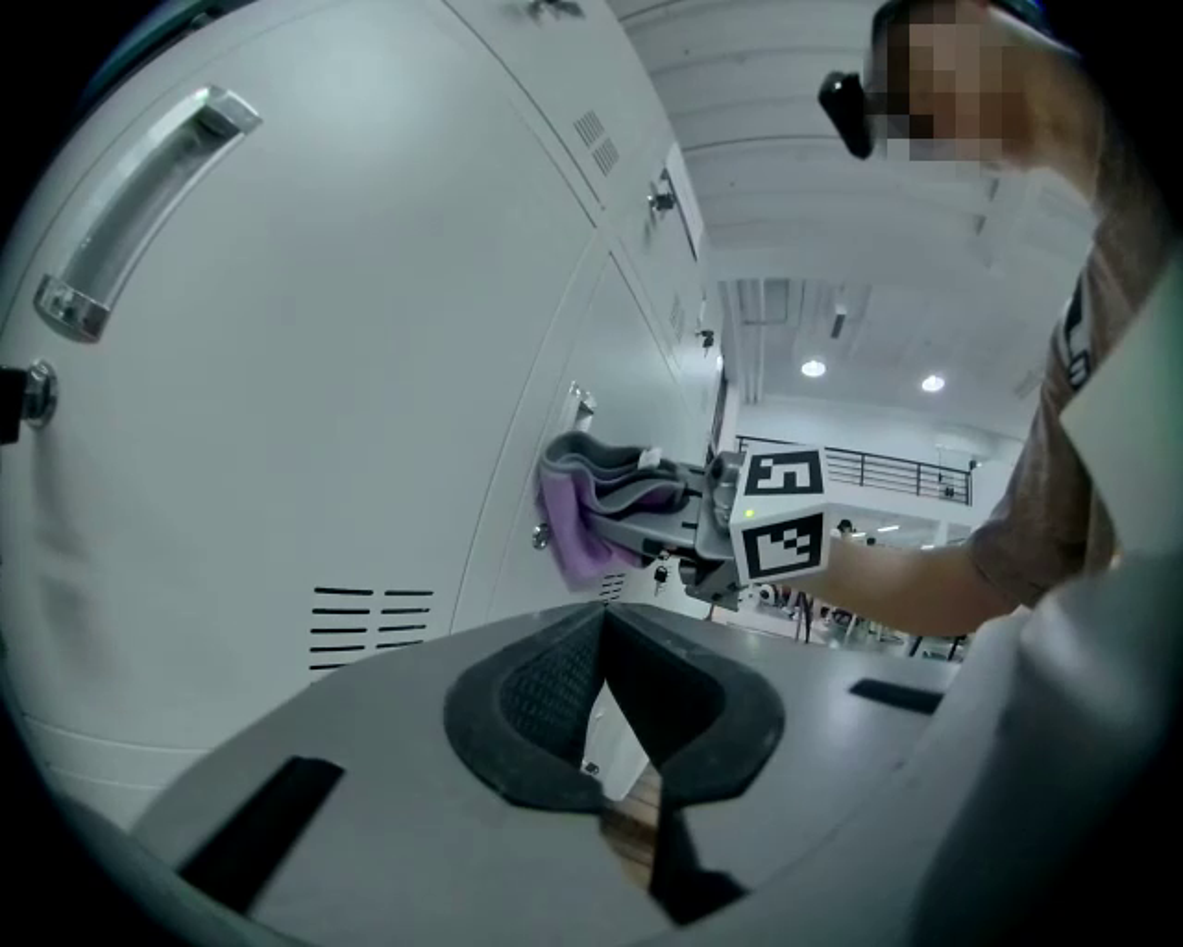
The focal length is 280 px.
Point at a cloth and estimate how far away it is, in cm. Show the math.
Pixel: (585, 474)
Opposite edges: (546, 514), (685, 483)
Size in the image = √((685 − 546)² + (514 − 483)²) = 142 px
Real size ≈ 11.0 cm
Depth = focal length × real size ÷ size in the image = 280 × 11.0 ÷ 142 = 21.7 cm
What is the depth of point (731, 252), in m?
1.195
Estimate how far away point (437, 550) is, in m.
0.145
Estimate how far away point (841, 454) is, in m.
4.750
